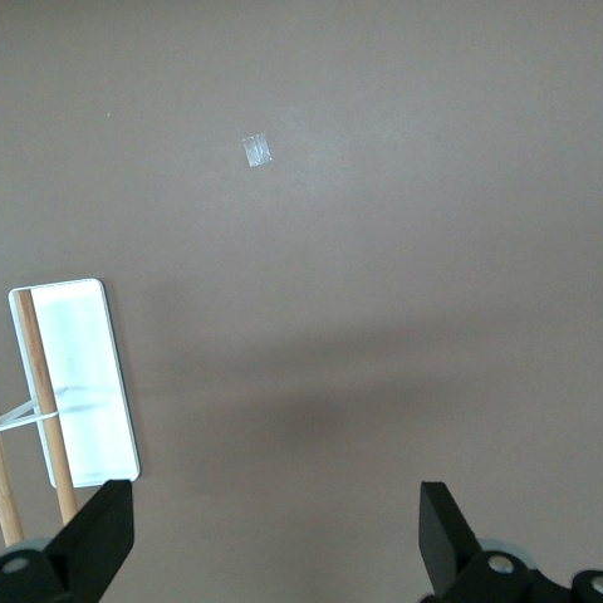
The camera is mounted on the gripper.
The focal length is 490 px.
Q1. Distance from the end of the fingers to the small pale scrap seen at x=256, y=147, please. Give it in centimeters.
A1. 42.4

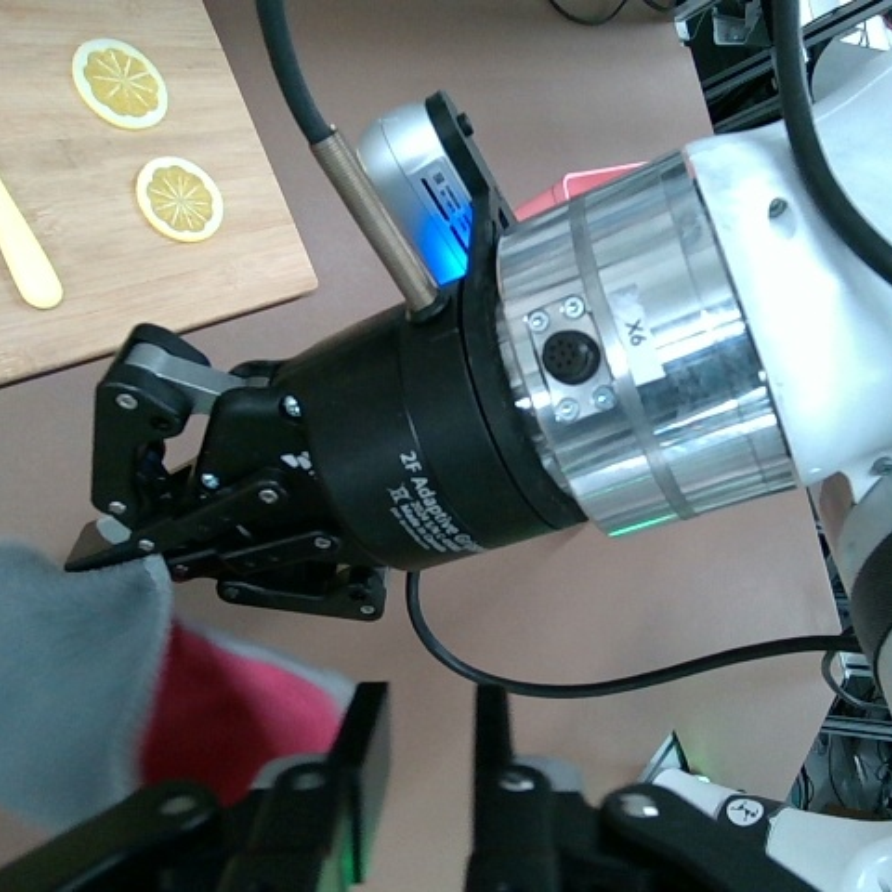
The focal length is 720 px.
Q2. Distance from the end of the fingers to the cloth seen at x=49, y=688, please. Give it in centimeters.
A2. 18.4

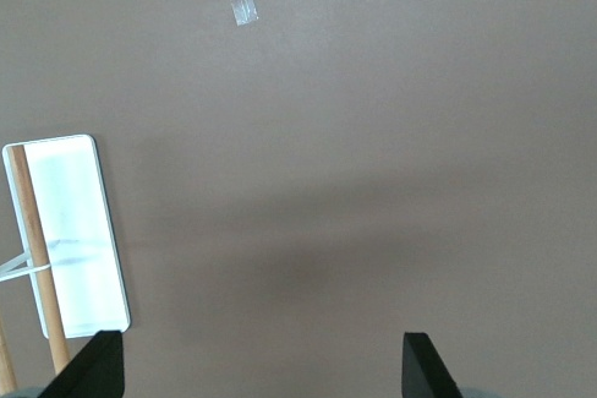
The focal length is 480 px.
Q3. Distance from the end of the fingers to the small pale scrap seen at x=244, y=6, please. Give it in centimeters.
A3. 42.4

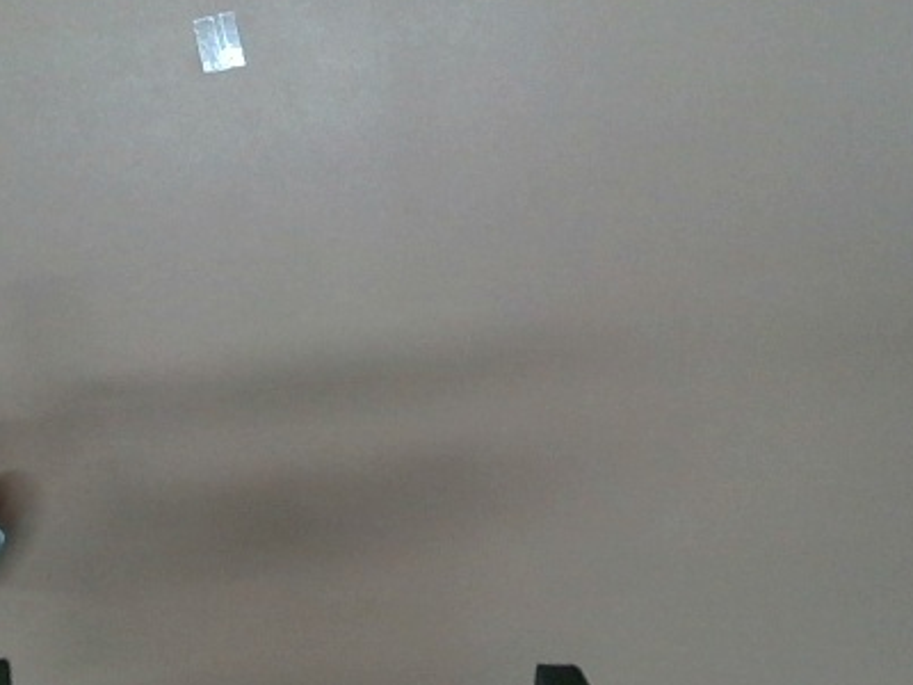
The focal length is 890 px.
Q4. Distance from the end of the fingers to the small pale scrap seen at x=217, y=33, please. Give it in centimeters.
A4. 42.0

